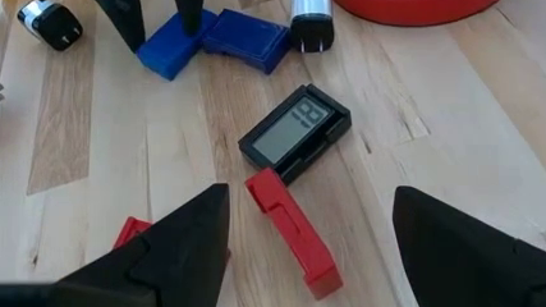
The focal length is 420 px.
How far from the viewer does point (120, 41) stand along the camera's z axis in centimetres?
35.0

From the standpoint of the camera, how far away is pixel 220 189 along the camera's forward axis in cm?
10.4

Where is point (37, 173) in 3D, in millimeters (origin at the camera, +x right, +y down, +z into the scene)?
(-166, 14, 294)

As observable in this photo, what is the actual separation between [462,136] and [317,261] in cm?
11.8

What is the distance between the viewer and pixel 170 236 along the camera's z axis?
76mm

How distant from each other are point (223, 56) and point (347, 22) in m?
0.096

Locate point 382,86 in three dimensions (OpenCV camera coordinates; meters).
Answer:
(0.071, -0.044, 0.268)

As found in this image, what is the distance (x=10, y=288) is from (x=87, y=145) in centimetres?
28.4

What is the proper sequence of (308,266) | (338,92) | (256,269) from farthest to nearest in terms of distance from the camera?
(338,92) > (256,269) > (308,266)

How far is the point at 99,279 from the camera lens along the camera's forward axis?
0.199 ft

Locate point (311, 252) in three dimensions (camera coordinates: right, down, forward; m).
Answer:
(0.017, 0.044, 0.188)

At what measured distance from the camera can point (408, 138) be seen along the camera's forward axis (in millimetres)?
244

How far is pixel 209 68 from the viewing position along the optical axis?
0.311m

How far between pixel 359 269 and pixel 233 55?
0.566 ft

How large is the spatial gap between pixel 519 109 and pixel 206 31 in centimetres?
21.7

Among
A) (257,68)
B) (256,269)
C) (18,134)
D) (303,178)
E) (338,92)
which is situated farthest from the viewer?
(18,134)

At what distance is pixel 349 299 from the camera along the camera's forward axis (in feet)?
0.680

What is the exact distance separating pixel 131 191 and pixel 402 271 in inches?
6.69

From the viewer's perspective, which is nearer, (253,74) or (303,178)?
(303,178)

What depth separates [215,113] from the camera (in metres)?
0.287

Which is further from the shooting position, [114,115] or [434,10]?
[114,115]

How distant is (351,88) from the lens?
272 millimetres

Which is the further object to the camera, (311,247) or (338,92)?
(338,92)
